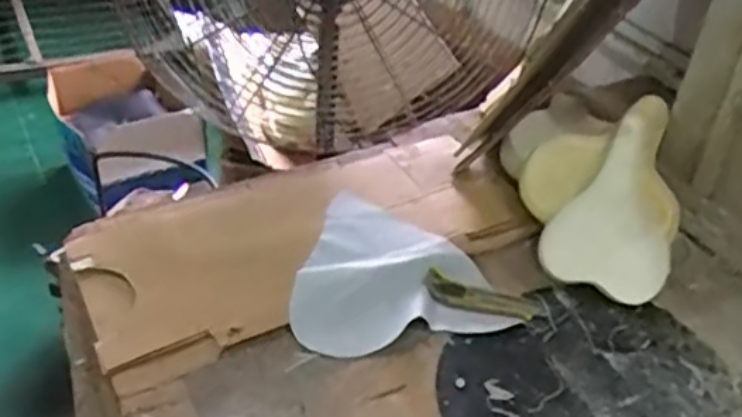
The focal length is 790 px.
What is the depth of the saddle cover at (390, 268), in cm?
101.6
